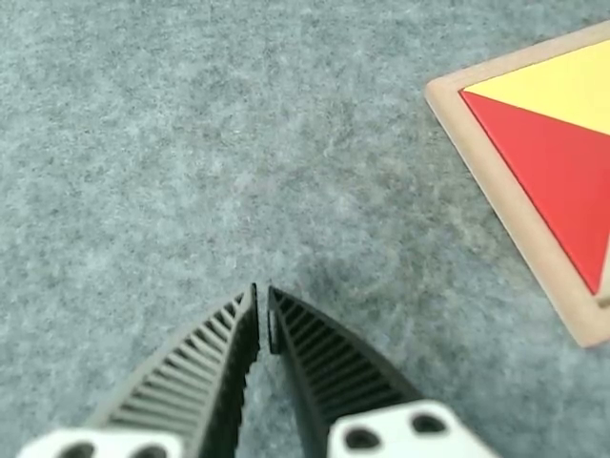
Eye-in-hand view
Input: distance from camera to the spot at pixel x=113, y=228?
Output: About 18.6 centimeters.
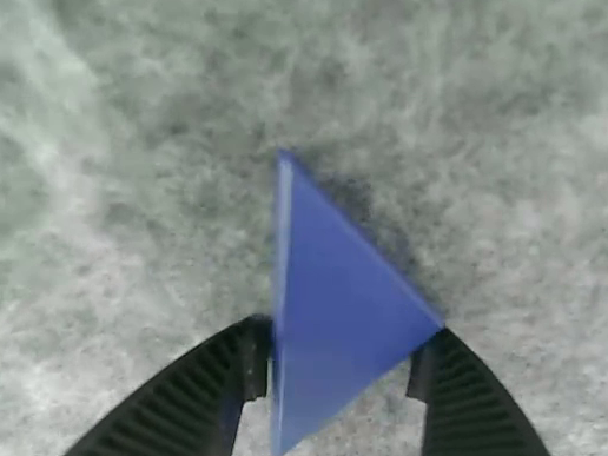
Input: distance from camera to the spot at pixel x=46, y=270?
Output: About 12.1 centimeters.
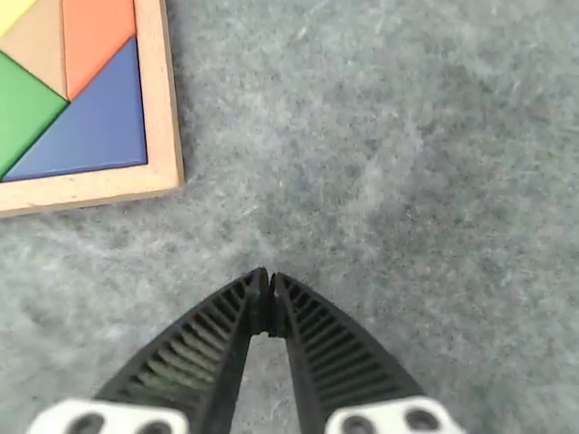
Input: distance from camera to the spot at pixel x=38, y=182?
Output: About 14.4 centimeters.
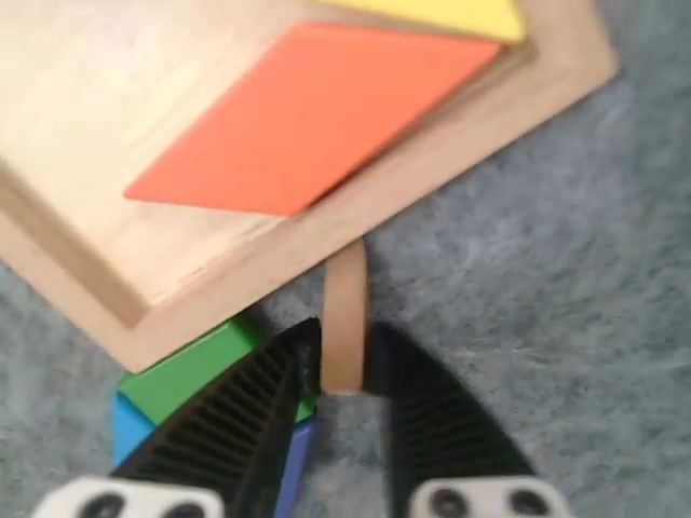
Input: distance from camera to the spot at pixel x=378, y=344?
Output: About 11.8 centimeters.
